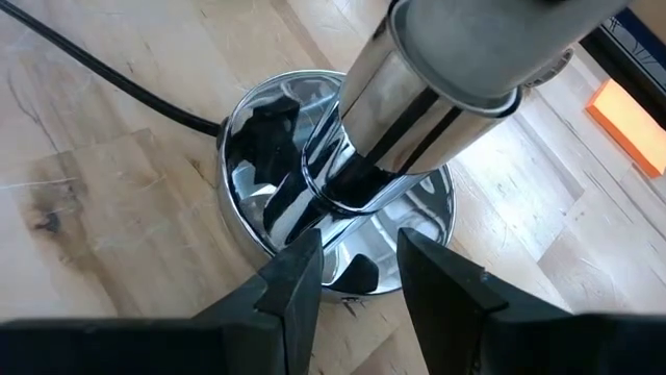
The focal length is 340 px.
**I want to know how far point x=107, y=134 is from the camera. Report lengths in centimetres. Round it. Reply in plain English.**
Looking through the camera, point x=107, y=134 is about 11 cm away.

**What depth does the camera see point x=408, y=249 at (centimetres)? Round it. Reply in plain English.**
Point x=408, y=249 has a depth from the camera of 10 cm.

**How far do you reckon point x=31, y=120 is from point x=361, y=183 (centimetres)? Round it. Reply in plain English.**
As the crow flies, point x=31, y=120 to point x=361, y=183 is 11 cm.

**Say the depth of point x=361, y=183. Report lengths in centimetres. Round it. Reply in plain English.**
The image puts point x=361, y=183 at a depth of 10 cm.

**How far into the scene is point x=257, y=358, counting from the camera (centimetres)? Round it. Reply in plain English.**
The z-distance from the camera to point x=257, y=358 is 4 cm.

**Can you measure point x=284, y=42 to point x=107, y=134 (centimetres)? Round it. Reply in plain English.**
From point x=284, y=42 to point x=107, y=134 it is 9 cm.

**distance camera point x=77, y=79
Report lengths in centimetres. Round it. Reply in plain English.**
The range from the camera to point x=77, y=79 is 12 cm.

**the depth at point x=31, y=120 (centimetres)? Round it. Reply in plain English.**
Judging by eye, point x=31, y=120 is 11 cm from the camera.

